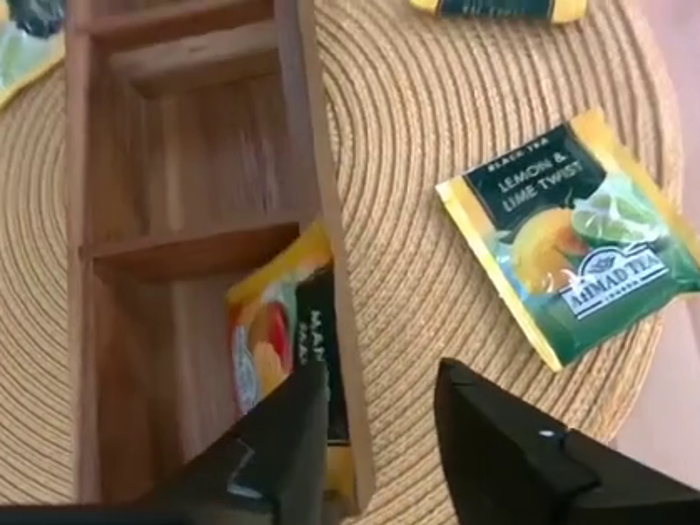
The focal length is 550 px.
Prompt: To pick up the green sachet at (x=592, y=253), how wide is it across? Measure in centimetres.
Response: 6.4 cm

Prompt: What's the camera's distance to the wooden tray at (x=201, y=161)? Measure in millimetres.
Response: It's about 208 mm away.

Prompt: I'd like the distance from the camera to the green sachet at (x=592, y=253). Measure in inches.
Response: I'd say 7.1 in.

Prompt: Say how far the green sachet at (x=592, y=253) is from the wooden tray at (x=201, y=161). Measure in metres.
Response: Straight line: 0.145 m.

